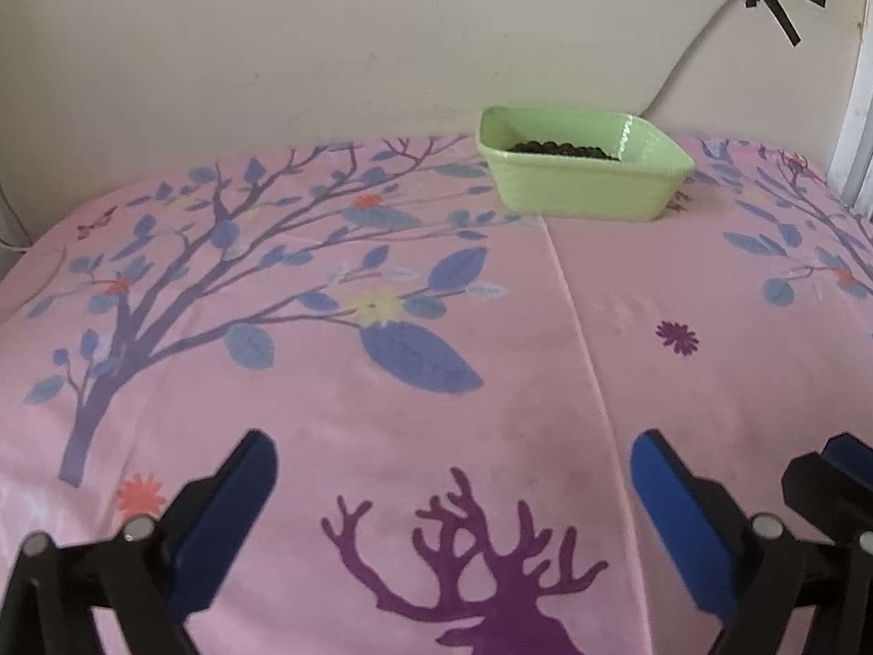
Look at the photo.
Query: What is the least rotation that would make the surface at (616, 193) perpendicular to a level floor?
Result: 12 degrees
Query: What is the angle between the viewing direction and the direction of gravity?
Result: 46 degrees
